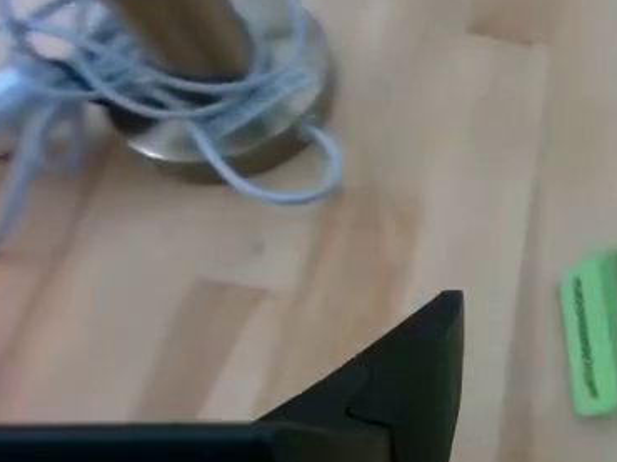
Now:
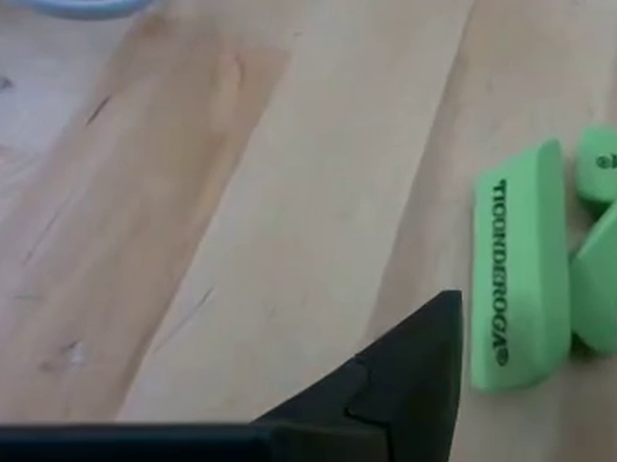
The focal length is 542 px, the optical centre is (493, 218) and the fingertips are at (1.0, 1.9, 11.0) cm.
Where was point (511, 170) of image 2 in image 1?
[581, 271]
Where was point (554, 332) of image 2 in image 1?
out of view
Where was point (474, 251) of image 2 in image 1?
[565, 326]
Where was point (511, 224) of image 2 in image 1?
[587, 306]
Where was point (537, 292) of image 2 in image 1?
[609, 350]
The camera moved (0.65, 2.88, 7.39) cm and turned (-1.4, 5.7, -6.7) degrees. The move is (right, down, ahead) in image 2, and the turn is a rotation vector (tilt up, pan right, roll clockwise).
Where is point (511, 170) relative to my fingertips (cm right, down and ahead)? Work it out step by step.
Same point in image 1: (581, 271)
Lens distortion: small
With the camera's turn undone = (581, 271) rotated by (1.4, -5.7, 6.7) degrees = (520, 264)
Shift in y = 264 - 170 = 94 px
Pixels from centre = 264 - 218 = 46 px
Depth = (focal length · move down - pixels from centre · move ahead) / shift = (542 · 2.88 - 46 · 7.39) / 94 = (1560.96 - 339.94) / 94 = 1221.02 / 94 = 13.0 cm
Right of the camera = (x - centre x) · depth / focal length = (511 - 493) · 13.0 / 542 = 0.4 cm
Down from the camera = (y - centre y) · depth / focal length = (170 - 218) · 13.0 / 542 = -1.2 cm
Offset = (right, down, depth) - fingertips = (0.4, -1.2, 13.0) - (1.0, 1.9, 11.0) = (-0.6, -3.1, 2.0) cm
If I closed now, would that point be between the fingertips? no
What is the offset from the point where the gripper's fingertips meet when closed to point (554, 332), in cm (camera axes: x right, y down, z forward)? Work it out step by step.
Same point in image 1: out of view, so can't triangulate
Depth by eye ≈ 10.9 cm
Right of the camera = (x - centre x) · depth / focal length = (554 - 493) · 10.9 / 542 = 1.2 cm
Down from the camera = (y - centre y) · depth / focal length = (332 - 218) · 10.9 / 542 = 2.3 cm
Offset = (right, down, depth) - fingertips = (1.2, 2.3, 10.9) - (1.0, 1.9, 11.0) = (0.2, 0.4, -0.1) cm
If I closed now, would that point be between the fingertips? yes
